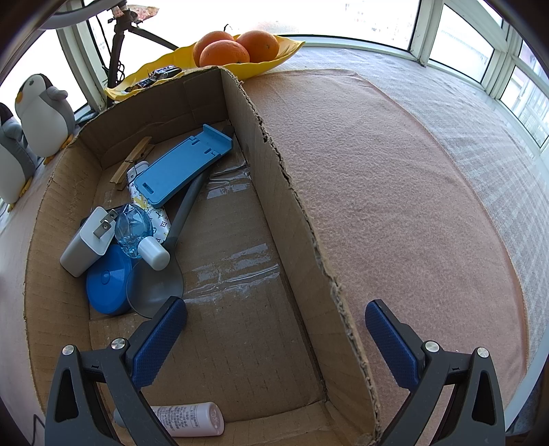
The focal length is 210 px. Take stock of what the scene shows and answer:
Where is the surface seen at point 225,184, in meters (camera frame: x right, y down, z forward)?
(-0.037, -0.039, 0.147)

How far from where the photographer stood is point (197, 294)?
114 mm

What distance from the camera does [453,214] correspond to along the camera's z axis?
13.9 cm

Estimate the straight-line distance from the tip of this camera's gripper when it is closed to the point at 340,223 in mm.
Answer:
62

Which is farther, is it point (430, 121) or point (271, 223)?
point (430, 121)

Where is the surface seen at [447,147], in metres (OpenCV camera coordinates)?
(0.213, -0.114, 0.181)

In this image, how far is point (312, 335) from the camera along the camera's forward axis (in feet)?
0.31

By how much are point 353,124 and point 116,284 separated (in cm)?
24.5

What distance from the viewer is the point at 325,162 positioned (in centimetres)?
15.9

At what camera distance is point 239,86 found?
0.11 metres

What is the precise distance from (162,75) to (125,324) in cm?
32.6

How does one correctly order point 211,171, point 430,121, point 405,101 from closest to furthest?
point 211,171 < point 430,121 < point 405,101

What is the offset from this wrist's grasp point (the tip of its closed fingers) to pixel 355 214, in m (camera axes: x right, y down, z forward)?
(0.053, -0.053, 0.009)

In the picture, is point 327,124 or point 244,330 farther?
point 327,124

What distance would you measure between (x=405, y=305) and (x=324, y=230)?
73mm

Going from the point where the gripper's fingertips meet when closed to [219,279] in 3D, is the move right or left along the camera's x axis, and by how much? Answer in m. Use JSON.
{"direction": "left", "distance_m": 0.034}

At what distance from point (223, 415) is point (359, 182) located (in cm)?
18.3

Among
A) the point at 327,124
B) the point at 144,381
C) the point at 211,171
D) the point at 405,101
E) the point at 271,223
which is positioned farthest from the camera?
the point at 405,101

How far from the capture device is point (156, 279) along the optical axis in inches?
4.37

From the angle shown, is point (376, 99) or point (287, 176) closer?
point (287, 176)

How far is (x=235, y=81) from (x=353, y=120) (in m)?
0.13

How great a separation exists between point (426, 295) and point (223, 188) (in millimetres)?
161

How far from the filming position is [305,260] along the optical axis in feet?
0.25

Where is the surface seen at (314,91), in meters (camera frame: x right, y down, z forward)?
(0.047, -0.181, 0.213)

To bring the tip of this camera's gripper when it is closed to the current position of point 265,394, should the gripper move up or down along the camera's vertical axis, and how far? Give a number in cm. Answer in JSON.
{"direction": "down", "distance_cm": 4.7}

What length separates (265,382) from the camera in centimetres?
9.3

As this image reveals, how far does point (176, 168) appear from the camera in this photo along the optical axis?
13.4 centimetres
